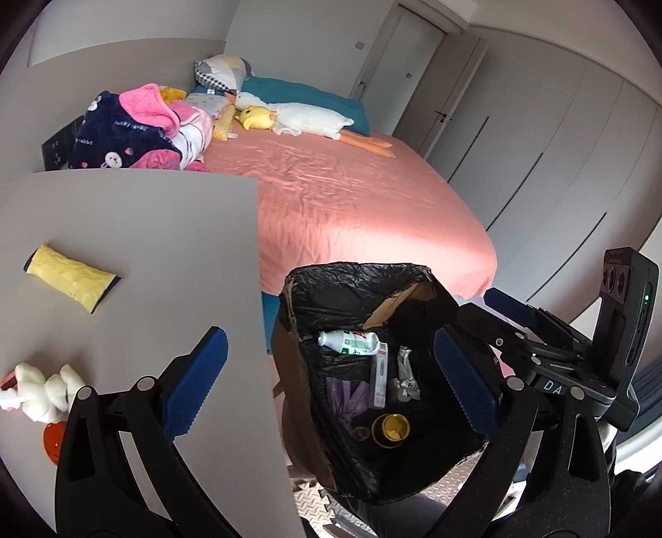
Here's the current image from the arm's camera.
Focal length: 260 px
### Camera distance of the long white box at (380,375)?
Approx. 52cm

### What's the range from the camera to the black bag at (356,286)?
Approx. 47cm

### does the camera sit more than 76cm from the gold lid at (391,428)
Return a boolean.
False

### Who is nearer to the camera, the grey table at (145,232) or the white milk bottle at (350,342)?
The grey table

